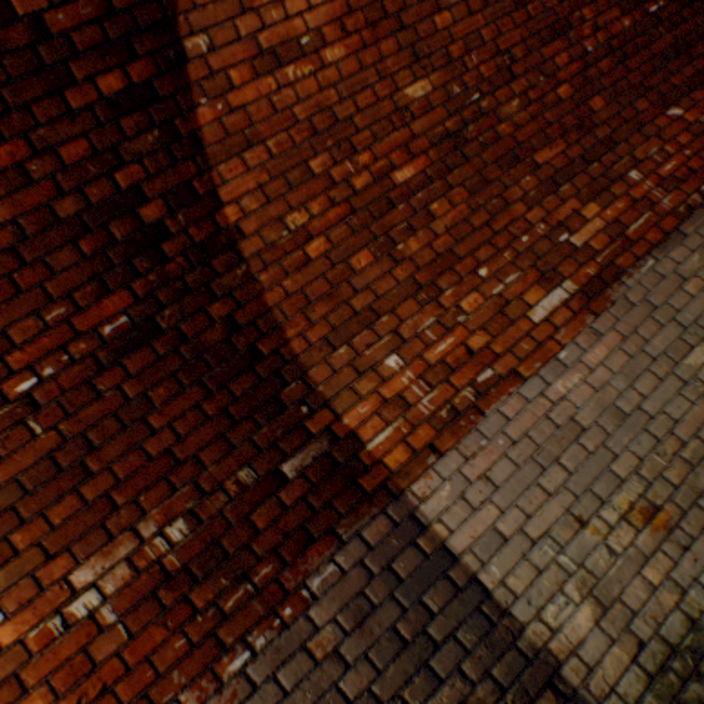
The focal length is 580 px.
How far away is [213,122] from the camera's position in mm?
3011

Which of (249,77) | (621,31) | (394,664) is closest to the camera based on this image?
(394,664)

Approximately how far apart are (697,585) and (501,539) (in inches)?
33.0

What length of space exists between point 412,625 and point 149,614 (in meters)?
1.05

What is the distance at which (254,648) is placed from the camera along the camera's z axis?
84.9 inches

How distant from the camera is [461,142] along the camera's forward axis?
3667 millimetres

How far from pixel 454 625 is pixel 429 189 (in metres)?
2.37

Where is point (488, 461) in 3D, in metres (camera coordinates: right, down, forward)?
(0.64, 0.52, 2.68)

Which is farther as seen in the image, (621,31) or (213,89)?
(621,31)

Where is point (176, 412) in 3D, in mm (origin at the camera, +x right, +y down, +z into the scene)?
(-803, 286, 2624)

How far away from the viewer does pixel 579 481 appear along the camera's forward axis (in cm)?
266

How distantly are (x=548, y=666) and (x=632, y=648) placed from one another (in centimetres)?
36

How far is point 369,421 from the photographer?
9.00ft

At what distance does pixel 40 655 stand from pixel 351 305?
206 cm

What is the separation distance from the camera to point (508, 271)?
3336mm

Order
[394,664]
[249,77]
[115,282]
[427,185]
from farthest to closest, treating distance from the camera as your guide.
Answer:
1. [427,185]
2. [249,77]
3. [115,282]
4. [394,664]

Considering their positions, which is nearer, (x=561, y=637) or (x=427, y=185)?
(x=561, y=637)

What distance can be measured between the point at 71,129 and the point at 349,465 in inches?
76.9

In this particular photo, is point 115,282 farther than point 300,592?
Yes

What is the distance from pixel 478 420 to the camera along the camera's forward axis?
281cm

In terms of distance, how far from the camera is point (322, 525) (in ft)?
8.04

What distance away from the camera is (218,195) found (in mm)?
2995

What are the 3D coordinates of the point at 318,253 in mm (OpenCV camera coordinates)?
(-182, -509, 3131)
